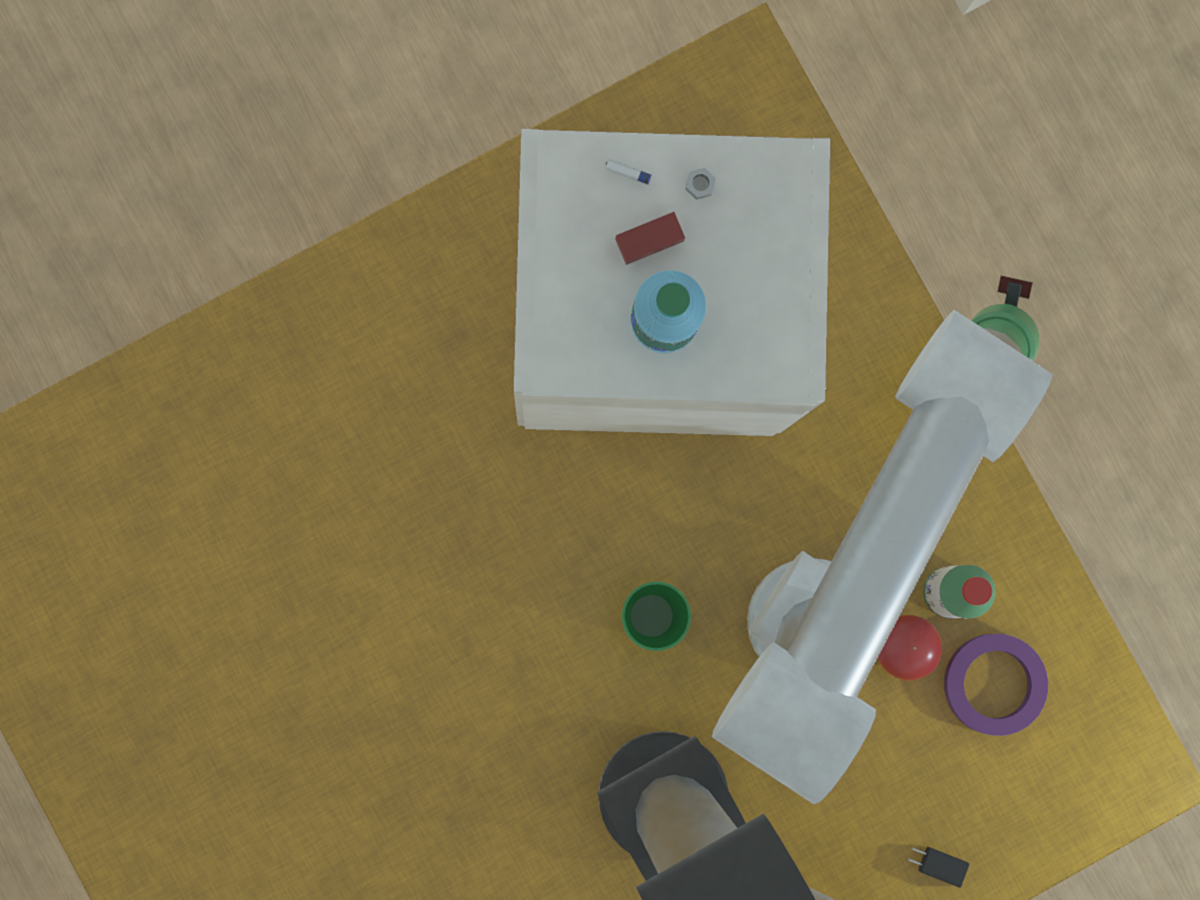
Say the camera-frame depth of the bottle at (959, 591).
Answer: Around 2.4 meters.
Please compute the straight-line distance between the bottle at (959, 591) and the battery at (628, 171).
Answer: Around 0.6 meters.
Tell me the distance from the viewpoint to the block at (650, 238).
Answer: Around 2.1 meters.
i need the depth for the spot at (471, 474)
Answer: Around 2.5 meters.
